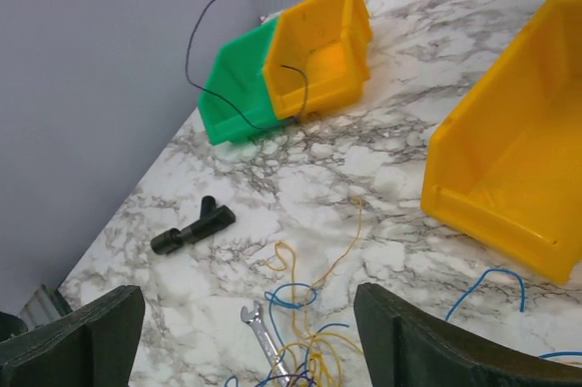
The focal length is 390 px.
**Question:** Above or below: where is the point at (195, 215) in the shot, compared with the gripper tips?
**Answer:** above

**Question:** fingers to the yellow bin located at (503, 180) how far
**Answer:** 11.1 in

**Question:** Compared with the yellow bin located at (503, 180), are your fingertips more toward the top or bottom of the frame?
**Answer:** bottom

